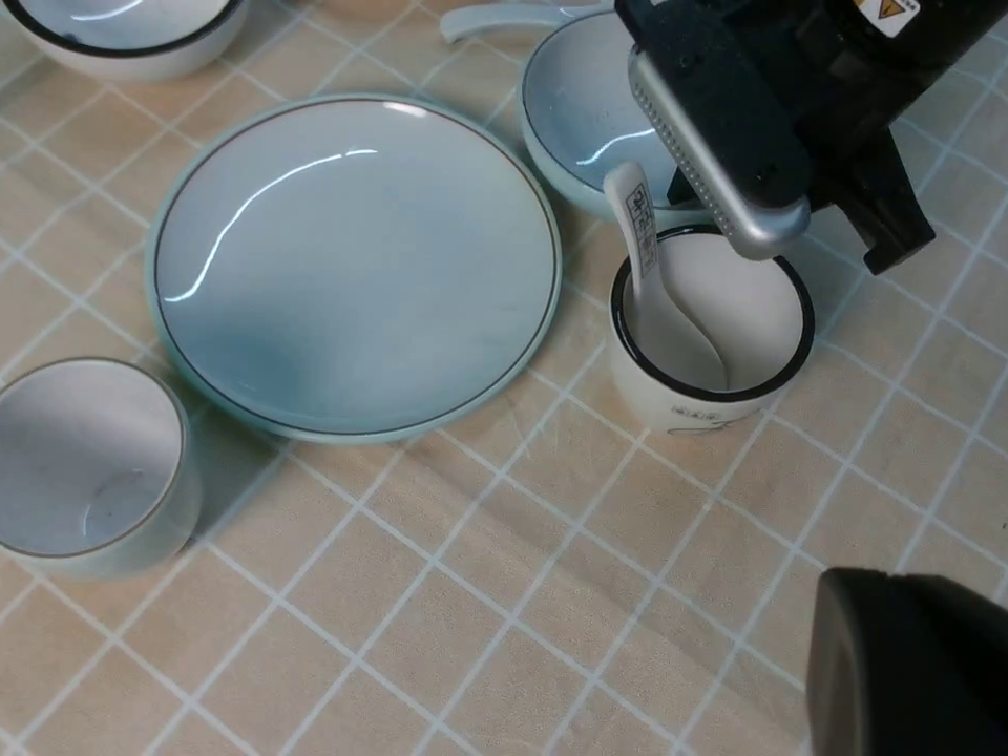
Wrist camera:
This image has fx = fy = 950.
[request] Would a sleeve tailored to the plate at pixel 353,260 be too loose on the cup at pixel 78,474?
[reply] Yes.
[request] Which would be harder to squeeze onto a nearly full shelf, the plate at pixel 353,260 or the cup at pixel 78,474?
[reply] The plate.
